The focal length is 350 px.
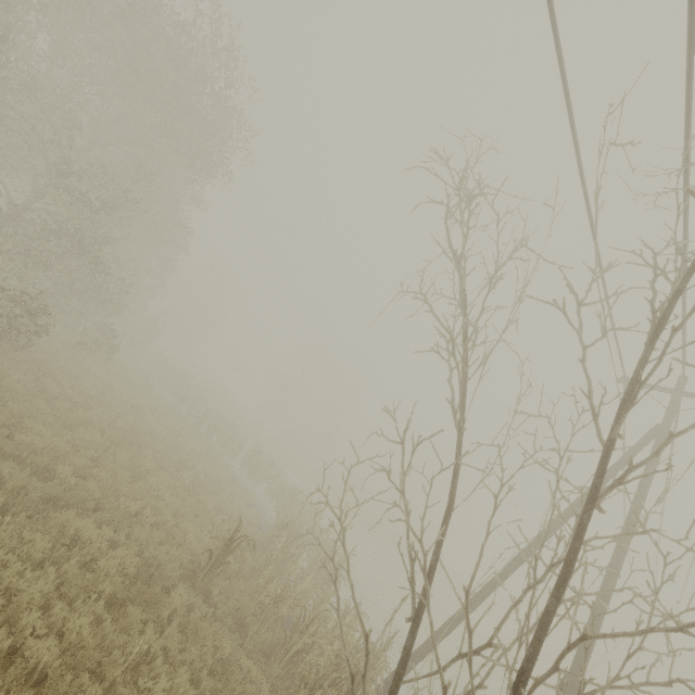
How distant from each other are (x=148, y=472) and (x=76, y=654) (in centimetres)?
807

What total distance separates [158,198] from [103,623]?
2316cm

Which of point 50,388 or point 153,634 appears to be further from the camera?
point 50,388

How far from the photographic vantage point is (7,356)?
12.3 metres

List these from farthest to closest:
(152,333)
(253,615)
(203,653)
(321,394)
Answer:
(321,394) → (152,333) → (253,615) → (203,653)

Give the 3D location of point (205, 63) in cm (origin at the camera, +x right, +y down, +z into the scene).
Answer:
(-682, -1366, 1672)

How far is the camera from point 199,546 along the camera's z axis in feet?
31.7

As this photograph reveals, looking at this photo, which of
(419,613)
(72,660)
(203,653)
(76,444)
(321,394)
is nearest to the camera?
(419,613)

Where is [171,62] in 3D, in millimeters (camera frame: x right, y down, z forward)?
(-8903, -14381, 17531)

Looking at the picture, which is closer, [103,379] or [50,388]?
[50,388]

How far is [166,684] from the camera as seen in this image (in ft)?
17.7

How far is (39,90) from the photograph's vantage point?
54.7 ft

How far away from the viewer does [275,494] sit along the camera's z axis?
68.2 feet

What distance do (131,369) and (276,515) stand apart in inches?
581

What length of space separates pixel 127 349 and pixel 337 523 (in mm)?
24233

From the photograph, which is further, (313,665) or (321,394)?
(321,394)

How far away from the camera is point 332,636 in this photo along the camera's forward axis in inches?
352

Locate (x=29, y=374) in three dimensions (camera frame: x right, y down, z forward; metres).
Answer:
(-11.69, 0.98, 12.79)

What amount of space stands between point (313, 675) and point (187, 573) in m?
3.88

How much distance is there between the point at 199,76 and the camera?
18.0 metres

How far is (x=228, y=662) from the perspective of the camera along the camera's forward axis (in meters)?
7.21

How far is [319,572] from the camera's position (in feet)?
40.0
